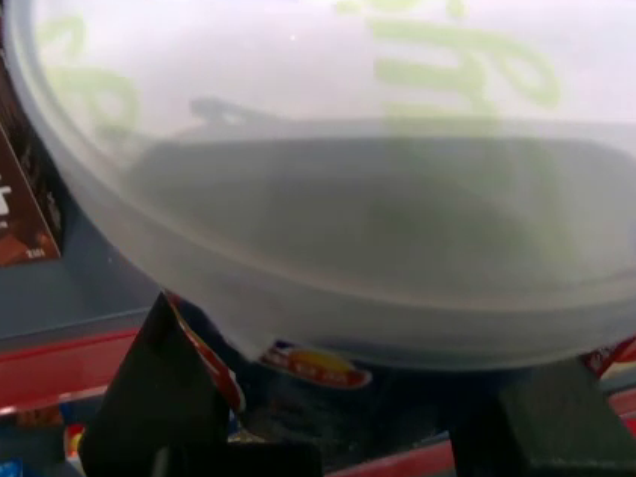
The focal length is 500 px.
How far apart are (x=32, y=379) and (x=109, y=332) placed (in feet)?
0.178

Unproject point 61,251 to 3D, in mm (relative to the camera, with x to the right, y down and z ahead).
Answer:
(-175, 9, 329)

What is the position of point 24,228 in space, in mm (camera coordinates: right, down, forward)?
(-184, -6, 300)

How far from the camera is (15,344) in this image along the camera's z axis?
288 mm

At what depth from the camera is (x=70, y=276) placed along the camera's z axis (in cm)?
31.9

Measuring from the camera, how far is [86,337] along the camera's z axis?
29.5 centimetres

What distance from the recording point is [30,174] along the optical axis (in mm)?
282

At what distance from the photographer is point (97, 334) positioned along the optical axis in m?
0.297

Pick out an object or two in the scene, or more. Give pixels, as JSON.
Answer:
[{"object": "translucent lid", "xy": [411, 153]}]

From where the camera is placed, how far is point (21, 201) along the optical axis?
0.285 m

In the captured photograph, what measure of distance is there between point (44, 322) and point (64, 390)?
0.044 metres

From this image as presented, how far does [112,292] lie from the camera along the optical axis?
1.031 feet

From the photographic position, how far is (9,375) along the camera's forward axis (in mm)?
288
